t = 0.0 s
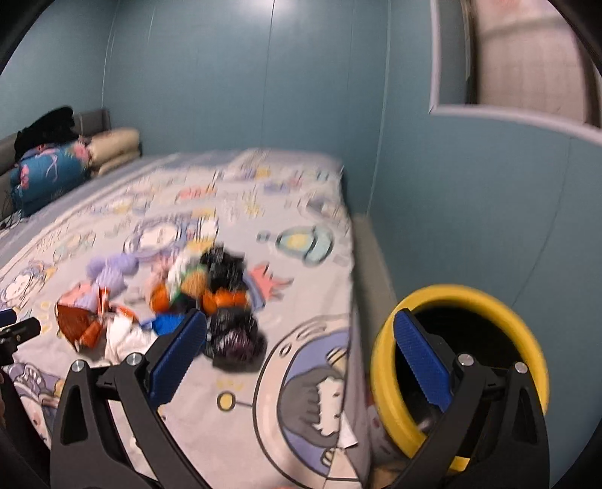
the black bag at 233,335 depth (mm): 245
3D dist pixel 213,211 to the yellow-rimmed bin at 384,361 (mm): 596
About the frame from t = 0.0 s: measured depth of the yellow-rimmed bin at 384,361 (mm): 197
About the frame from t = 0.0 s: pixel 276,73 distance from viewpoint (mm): 1327
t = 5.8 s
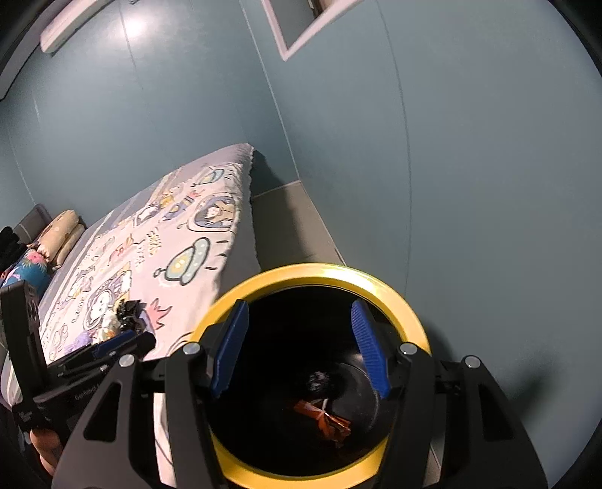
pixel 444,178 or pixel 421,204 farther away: pixel 421,204
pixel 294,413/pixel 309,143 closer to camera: pixel 294,413
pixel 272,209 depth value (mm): 1581
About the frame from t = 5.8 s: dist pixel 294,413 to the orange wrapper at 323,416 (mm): 50
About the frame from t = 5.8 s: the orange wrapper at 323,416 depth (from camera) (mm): 320
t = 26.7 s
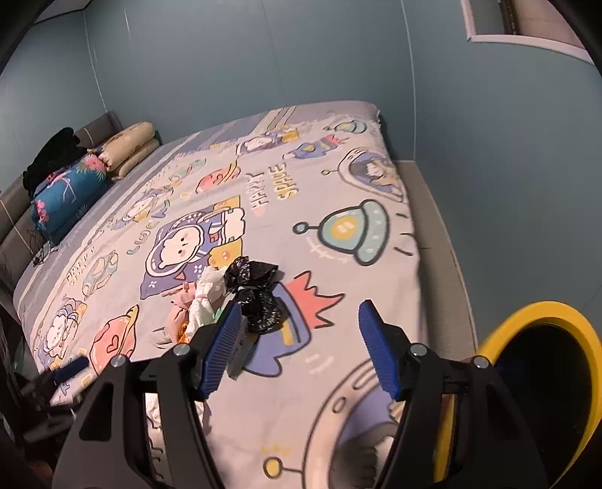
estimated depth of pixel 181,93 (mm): 1351
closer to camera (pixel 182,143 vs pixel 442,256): pixel 442,256
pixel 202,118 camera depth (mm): 1501
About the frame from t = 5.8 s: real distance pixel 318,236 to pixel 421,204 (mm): 956
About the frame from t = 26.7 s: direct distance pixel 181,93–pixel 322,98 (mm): 1104
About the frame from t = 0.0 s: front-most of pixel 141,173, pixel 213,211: pixel 213,211
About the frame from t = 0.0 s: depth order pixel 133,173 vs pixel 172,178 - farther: pixel 133,173
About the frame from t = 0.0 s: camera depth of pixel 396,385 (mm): 175
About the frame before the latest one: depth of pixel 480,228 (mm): 166
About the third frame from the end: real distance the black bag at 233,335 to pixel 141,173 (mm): 1352
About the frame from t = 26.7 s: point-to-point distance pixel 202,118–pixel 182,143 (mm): 306
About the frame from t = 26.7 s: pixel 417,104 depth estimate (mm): 1133
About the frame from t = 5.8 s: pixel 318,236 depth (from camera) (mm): 1217
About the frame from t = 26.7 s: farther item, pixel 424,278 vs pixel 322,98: pixel 322,98
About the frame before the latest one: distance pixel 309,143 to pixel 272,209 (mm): 763
